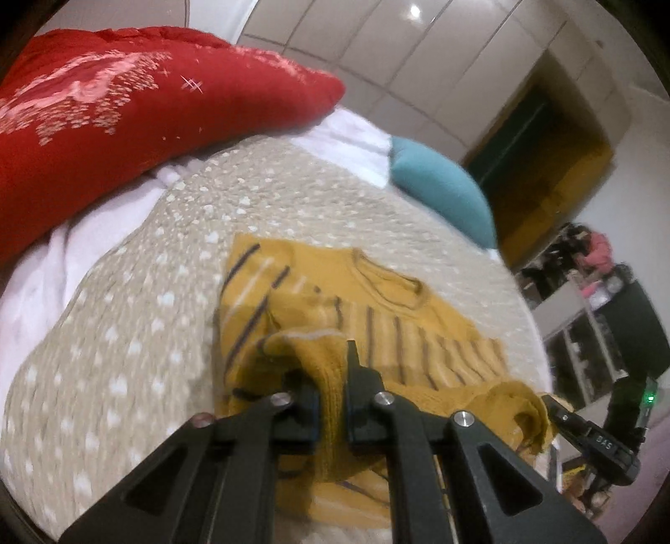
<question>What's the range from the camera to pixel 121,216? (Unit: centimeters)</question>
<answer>Looks like 22.6 cm.</answer>
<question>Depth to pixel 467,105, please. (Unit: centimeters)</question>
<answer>It's 158.3 cm away.</answer>
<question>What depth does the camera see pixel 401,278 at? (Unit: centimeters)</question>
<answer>The camera is 39.6 cm from pixel 401,278.</answer>
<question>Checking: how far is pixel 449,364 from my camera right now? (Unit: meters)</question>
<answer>Maybe 0.304 m.</answer>
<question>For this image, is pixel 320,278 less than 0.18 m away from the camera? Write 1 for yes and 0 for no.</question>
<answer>0</answer>
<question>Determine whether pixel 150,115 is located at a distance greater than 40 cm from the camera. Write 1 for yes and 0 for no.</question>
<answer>0</answer>
